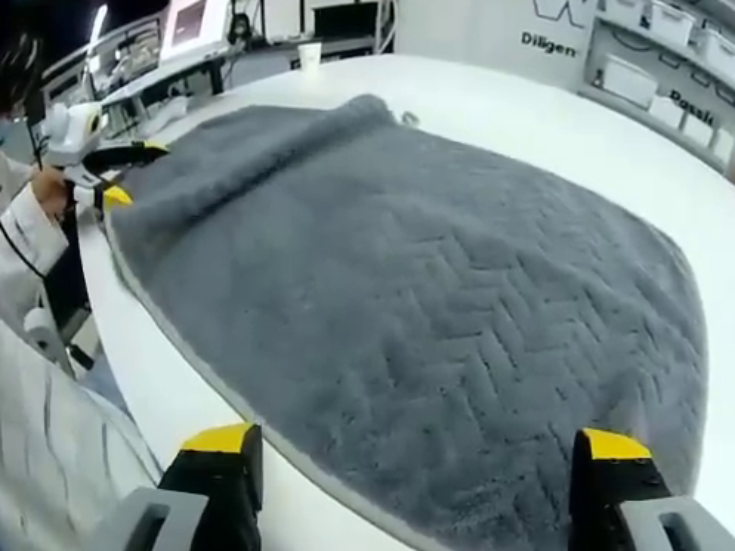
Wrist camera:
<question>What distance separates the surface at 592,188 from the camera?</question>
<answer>It's 0.267 m away.</answer>
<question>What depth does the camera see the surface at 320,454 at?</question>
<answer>It's 0.116 m away.</answer>
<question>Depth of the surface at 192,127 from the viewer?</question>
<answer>It's roughly 0.461 m from the lens.</answer>
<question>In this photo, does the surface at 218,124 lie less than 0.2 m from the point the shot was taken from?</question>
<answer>No</answer>
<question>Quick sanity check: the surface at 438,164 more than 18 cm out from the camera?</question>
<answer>Yes</answer>
